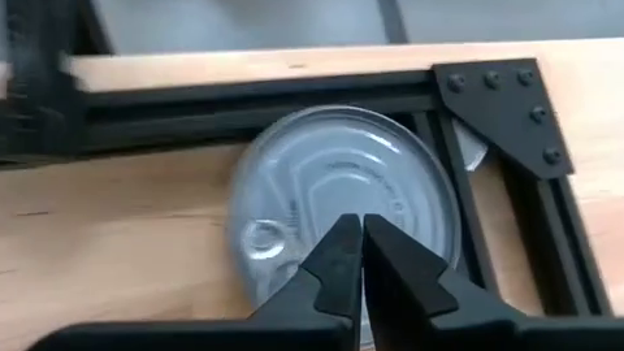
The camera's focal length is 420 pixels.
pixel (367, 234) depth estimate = 9.2 centimetres
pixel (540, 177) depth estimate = 19.4 centimetres
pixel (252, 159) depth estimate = 15.3 centimetres
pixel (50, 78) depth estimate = 14.1 centimetres
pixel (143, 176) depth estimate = 16.8 centimetres
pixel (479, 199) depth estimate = 20.3 centimetres
